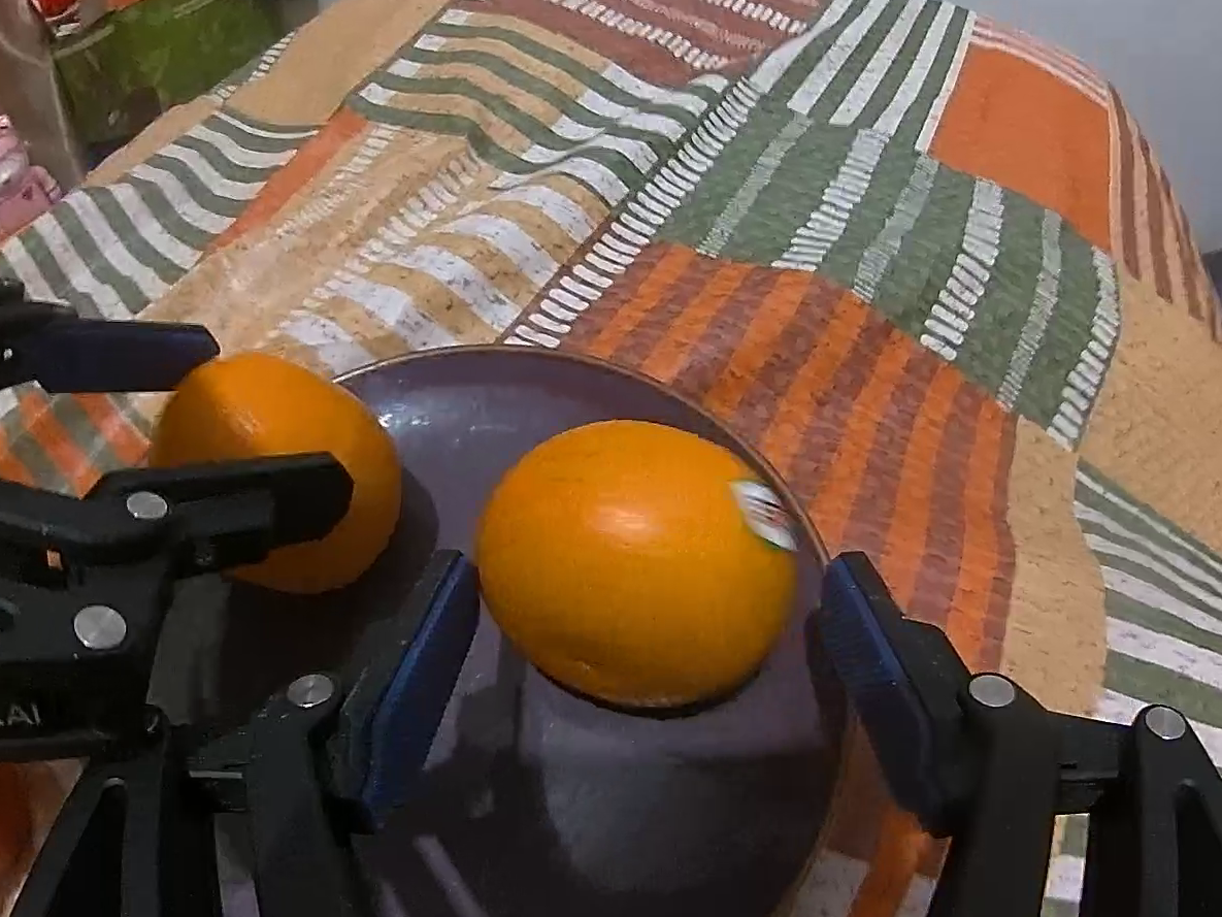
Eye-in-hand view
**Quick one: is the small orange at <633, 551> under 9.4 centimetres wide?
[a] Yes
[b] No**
[a]

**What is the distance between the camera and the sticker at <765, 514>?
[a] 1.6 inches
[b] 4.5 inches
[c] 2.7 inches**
[b]

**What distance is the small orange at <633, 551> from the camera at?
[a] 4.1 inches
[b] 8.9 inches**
[a]

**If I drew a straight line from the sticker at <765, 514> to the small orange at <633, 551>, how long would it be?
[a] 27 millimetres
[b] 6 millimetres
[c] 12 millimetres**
[a]

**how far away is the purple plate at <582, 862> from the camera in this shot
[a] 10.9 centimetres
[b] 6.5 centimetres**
[a]

